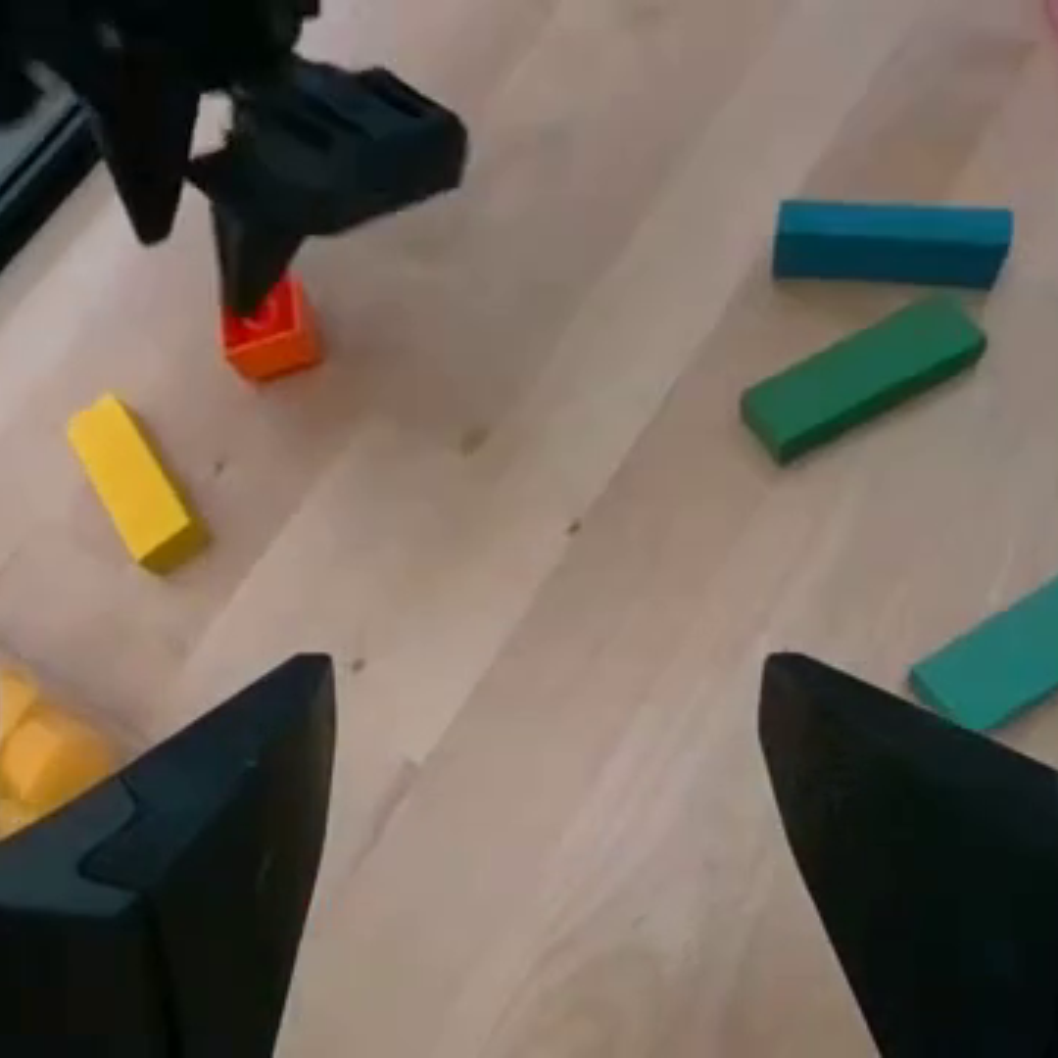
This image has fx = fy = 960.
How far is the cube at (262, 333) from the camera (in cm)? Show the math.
Actual span ≈ 3.6 cm
Edge pixels: (224, 346), (313, 316)
Span in pixels = √((313 - 224)² + (346 - 316)²) = 94 px
Depth = focal length · actual span / span in pixels = 960 · 3.6 / 94 = 36.8 cm
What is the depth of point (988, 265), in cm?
30.7
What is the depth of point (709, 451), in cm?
31.8
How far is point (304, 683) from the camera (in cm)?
9.5
